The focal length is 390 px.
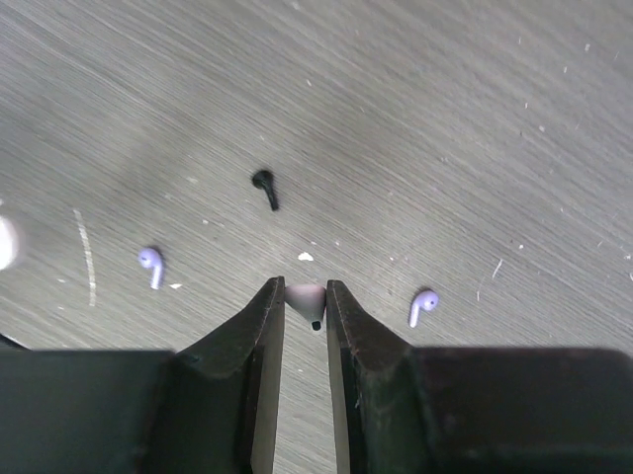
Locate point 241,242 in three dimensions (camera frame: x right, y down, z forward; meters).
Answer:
(-0.054, 0.001, 0.305)

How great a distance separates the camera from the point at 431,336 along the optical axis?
1.043ft

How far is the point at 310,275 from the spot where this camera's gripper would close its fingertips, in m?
0.160

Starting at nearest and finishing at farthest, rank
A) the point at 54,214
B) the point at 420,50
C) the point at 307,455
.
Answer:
the point at 420,50 → the point at 54,214 → the point at 307,455

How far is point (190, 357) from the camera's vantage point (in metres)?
0.068

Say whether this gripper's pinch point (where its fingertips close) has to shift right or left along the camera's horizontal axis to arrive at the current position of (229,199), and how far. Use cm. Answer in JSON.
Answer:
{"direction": "left", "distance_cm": 6.0}

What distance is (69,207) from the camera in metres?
0.301

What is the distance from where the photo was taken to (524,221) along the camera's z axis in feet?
0.991

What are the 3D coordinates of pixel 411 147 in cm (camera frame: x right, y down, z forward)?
(7.6, -7.1, 29.3)

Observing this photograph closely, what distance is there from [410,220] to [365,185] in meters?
0.045

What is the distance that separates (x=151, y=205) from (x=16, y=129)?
11.5 cm

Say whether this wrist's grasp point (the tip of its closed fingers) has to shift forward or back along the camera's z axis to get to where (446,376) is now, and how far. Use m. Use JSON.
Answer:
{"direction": "back", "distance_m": 0.117}

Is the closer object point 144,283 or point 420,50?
point 420,50

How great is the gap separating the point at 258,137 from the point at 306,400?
218mm

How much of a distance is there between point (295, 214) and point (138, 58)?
0.162 metres

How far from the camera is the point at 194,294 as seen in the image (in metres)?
0.312

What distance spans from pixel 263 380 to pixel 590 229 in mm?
328

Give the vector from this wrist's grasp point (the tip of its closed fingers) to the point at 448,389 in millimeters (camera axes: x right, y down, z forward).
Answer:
(13, -6, -118)

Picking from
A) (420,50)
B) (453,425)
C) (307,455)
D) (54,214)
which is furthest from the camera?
(307,455)

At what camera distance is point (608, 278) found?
31.0 centimetres

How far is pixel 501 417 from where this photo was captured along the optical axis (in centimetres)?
3.0

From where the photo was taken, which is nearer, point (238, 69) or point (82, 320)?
point (238, 69)

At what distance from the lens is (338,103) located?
0.944 feet

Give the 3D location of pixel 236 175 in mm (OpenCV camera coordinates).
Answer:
(-57, -51, 296)

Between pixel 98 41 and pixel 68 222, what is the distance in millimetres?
137

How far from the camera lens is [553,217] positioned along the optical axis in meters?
0.302

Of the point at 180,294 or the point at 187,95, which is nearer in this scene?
the point at 187,95
